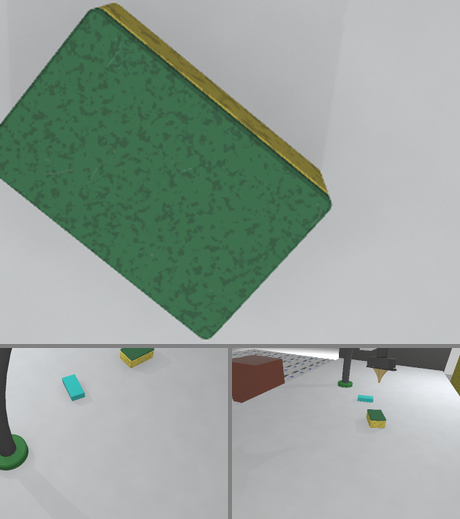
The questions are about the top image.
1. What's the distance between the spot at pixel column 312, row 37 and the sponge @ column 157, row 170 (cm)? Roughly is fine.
My estimate is 7 centimeters.
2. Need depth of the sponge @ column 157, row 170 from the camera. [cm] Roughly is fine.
23 centimeters from the camera.
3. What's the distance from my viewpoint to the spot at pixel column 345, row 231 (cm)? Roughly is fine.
The camera is 28 centimeters from the spot at pixel column 345, row 231.
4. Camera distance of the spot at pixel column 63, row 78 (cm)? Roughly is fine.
I'd estimate 23 centimeters.
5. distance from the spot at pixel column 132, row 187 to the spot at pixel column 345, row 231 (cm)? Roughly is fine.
My estimate is 8 centimeters.
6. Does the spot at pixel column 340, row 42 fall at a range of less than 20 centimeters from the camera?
no
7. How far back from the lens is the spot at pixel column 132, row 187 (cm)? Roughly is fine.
About 24 centimeters.
